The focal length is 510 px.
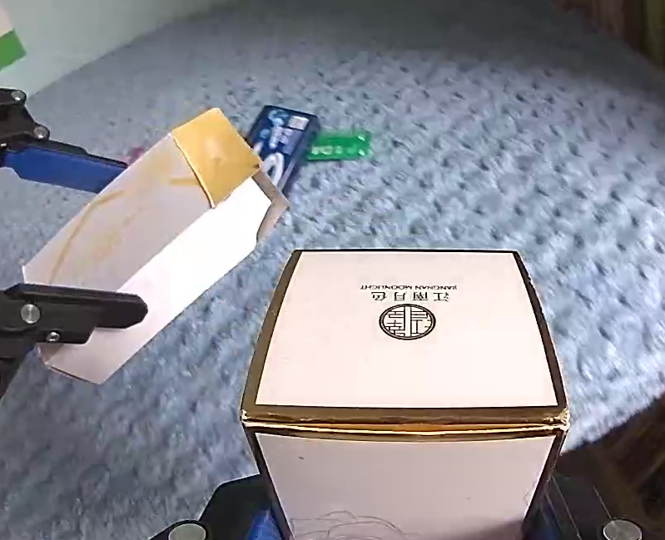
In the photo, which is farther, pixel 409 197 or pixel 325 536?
pixel 409 197

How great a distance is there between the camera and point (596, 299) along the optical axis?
0.279 metres

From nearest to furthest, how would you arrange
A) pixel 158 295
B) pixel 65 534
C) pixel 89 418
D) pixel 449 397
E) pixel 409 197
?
pixel 449 397
pixel 158 295
pixel 65 534
pixel 89 418
pixel 409 197

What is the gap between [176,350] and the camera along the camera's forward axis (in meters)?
0.326

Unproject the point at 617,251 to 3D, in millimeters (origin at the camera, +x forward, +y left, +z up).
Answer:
(296, -184, 15)

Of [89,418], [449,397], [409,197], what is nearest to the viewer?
[449,397]

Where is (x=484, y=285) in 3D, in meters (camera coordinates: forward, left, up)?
(0.090, -0.027, -0.003)

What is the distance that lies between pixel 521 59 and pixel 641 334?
309 mm

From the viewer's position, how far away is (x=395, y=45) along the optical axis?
50.3cm

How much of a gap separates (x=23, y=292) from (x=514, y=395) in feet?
0.495

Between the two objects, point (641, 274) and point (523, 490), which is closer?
point (523, 490)

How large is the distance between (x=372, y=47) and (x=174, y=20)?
1.228ft

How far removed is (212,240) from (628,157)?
322 millimetres

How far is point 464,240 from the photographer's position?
328 millimetres

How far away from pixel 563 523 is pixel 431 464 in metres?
0.028

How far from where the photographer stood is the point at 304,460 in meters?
0.077

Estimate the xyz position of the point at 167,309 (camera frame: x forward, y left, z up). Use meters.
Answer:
(0.200, 0.067, -0.015)

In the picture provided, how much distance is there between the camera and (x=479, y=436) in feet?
0.228

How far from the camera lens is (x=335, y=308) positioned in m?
0.089

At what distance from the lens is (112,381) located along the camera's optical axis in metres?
0.323

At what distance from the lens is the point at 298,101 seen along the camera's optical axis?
468 mm

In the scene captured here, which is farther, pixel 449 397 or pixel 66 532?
pixel 66 532
